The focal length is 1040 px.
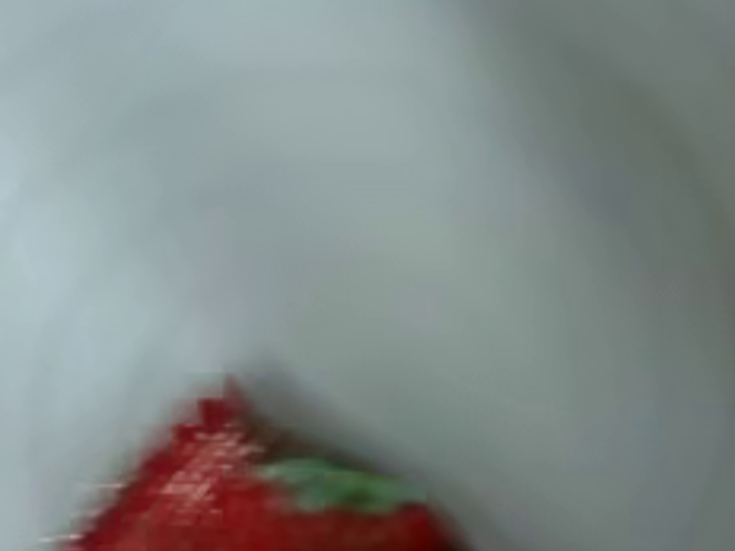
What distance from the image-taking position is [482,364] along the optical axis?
0.09m

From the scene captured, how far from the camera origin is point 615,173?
0.08 meters

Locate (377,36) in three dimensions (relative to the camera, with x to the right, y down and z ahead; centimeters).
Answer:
(0.1, -1.7, 7.5)

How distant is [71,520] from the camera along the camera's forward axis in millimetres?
85

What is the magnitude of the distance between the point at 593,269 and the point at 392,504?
2.5 cm

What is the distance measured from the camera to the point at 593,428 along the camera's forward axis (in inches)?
3.52

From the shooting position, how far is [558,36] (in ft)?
0.25

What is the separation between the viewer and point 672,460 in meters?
0.09

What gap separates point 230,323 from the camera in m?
0.08

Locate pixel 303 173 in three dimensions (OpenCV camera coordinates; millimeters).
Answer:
(-5, -7, 78)

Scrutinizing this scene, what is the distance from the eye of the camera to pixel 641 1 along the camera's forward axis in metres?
0.08

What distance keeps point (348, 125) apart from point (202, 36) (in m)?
0.01

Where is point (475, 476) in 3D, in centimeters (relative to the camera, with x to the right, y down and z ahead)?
(1.0, 1.8, 8.9)

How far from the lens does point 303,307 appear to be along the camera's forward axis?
0.268ft

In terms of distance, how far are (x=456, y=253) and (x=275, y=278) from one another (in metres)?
0.01

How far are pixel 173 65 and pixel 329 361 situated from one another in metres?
0.03

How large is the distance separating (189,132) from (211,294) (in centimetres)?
1.3

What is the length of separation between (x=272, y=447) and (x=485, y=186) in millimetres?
27
